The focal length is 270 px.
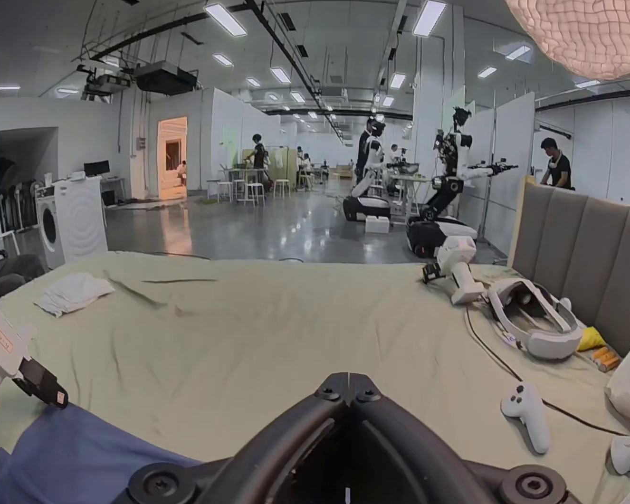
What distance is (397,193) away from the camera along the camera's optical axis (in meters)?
4.219

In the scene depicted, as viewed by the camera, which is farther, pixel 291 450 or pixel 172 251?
pixel 172 251

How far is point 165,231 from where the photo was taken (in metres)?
3.595

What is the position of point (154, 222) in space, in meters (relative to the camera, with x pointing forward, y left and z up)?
(4.149, 2.769, 0.515)

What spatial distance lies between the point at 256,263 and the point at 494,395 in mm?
827

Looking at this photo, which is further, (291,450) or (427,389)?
(427,389)

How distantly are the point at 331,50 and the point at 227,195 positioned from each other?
4.806 metres

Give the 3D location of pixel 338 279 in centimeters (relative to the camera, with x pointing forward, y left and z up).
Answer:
(84.0, -7.2, -8.5)

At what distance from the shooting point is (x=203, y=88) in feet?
20.132

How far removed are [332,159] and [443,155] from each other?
184.53 inches

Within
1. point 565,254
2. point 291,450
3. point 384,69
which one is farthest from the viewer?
point 384,69

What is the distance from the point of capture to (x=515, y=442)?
247mm

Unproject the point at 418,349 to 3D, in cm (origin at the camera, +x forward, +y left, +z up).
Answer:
(49.1, -20.4, -19.7)

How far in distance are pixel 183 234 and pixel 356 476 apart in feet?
12.496

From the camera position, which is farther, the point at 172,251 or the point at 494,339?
the point at 172,251

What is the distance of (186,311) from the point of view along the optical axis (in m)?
0.625

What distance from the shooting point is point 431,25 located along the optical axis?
10.300 ft

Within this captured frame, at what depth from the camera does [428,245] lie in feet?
7.884

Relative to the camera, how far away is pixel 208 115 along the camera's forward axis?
6.211 metres

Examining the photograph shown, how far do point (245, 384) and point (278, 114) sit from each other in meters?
7.818

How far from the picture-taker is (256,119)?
689.2 centimetres

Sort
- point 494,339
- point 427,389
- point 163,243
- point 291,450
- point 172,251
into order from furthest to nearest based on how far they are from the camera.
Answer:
point 163,243 > point 172,251 > point 494,339 > point 427,389 > point 291,450

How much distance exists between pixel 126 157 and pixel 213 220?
4.369m
